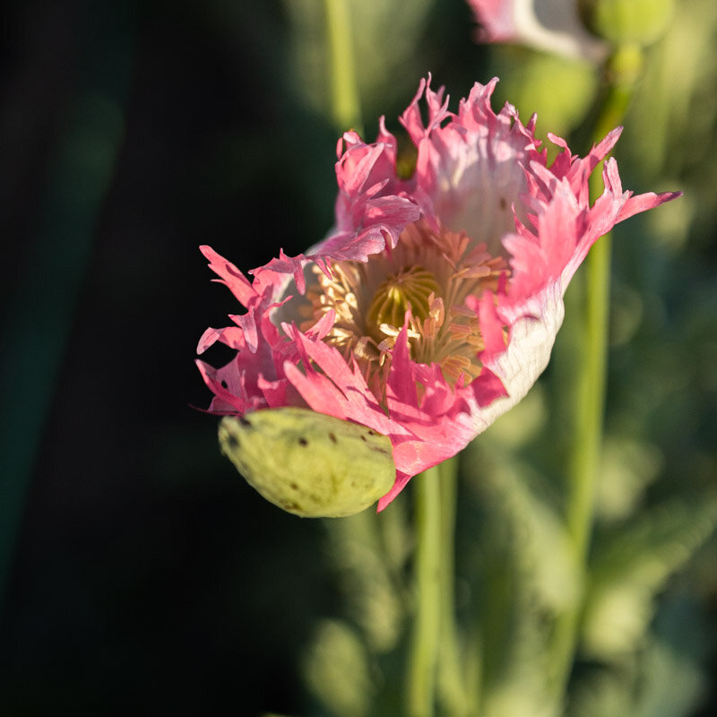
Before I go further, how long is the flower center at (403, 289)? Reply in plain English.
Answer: Looks like 3.0 centimeters.
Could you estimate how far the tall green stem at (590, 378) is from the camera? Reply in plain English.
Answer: Maybe 21.3 centimeters.
